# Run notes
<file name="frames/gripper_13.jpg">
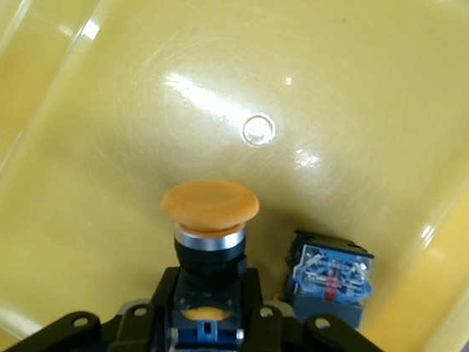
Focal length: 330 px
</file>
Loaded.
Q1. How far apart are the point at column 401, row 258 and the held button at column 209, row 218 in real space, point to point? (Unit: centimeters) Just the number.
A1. 11.5

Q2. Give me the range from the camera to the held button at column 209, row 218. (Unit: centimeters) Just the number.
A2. 12.7

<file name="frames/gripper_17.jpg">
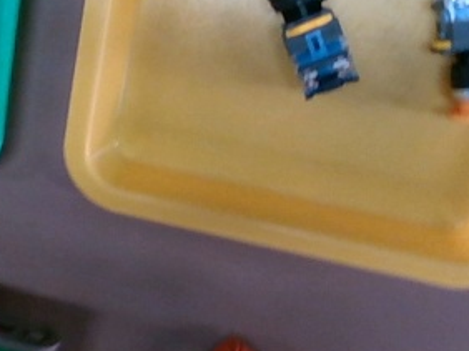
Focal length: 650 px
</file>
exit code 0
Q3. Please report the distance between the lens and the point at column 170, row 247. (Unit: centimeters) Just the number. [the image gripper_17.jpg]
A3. 40.5

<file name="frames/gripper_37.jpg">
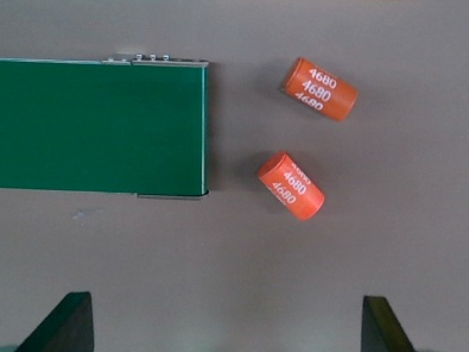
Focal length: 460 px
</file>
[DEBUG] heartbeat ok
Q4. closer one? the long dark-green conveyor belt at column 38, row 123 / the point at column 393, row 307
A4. long dark-green conveyor belt at column 38, row 123

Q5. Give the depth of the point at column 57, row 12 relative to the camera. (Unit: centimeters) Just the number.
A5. 54.2

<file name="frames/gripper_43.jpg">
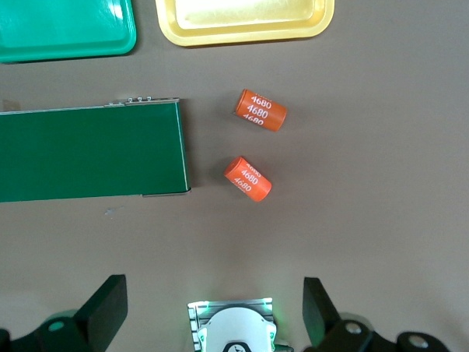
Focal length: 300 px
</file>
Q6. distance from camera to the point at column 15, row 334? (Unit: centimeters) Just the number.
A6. 73.9

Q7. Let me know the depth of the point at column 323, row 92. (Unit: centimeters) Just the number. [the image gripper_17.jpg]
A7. 34.3

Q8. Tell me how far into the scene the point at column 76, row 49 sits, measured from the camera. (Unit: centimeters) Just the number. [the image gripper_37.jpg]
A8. 55.7

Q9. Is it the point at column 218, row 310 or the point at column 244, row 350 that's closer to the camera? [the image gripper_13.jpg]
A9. point at column 244, row 350

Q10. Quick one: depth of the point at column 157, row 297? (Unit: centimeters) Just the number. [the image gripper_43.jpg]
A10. 69.7

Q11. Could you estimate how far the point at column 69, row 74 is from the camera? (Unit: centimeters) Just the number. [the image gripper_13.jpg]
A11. 17.3

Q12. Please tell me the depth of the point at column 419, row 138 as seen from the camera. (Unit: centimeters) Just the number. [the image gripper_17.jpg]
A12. 38.2

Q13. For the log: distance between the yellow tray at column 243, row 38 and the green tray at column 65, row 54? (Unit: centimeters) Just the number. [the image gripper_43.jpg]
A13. 28.2

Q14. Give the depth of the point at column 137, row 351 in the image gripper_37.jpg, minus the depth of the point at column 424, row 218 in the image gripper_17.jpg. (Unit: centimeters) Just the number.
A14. 33.0

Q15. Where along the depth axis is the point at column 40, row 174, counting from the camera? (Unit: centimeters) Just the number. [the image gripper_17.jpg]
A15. 39.3

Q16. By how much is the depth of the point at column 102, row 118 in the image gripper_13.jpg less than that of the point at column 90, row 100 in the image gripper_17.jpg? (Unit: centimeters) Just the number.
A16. 17.9

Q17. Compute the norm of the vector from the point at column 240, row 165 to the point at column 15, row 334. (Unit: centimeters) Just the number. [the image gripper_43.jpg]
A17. 71.3

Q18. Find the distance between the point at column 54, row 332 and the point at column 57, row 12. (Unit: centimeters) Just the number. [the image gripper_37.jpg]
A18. 50.1

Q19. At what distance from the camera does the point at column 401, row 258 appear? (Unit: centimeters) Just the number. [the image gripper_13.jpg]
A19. 17.6

